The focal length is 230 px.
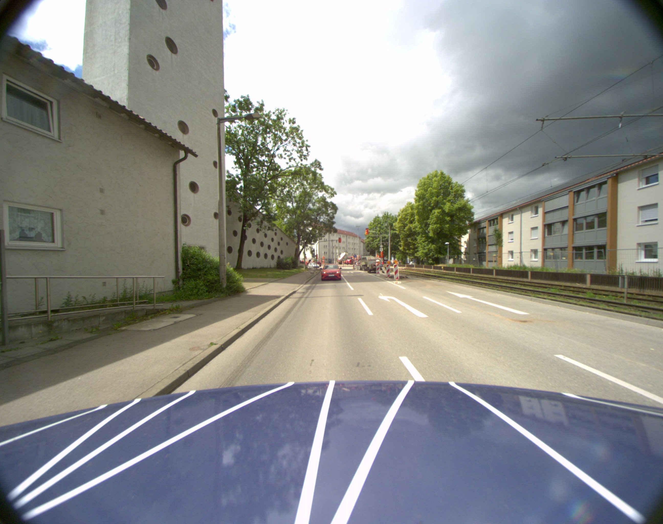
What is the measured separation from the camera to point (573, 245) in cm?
2150

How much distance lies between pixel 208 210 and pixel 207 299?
1540 centimetres

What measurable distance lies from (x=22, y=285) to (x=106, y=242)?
2.30 meters

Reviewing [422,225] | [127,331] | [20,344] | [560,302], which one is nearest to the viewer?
[20,344]

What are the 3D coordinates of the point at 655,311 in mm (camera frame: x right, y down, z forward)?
(10400, 1513, 7505)

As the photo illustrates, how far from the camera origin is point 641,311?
22.9 ft

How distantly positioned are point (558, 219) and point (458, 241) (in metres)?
20.3

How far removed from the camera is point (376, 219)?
6618 centimetres

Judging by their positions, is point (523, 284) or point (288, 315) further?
point (523, 284)

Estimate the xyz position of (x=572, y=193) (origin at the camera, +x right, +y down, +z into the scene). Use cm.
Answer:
(2229, -660, 2163)

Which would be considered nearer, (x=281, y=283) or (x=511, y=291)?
(x=511, y=291)

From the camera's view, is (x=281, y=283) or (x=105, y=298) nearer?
(x=105, y=298)

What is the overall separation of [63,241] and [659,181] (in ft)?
100.0

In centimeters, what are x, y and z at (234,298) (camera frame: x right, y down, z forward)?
(-428, 147, 1010)

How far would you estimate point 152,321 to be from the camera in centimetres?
617

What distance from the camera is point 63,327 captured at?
4714mm

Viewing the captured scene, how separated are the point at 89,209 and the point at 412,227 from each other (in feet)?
147

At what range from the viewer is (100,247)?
22.3 feet

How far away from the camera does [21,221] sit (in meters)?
5.35

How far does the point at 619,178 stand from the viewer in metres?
18.0

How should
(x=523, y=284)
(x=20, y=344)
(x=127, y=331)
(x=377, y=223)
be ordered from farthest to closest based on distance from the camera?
1. (x=377, y=223)
2. (x=523, y=284)
3. (x=127, y=331)
4. (x=20, y=344)

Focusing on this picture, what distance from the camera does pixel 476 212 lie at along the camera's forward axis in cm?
3791

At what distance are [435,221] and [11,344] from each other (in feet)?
142
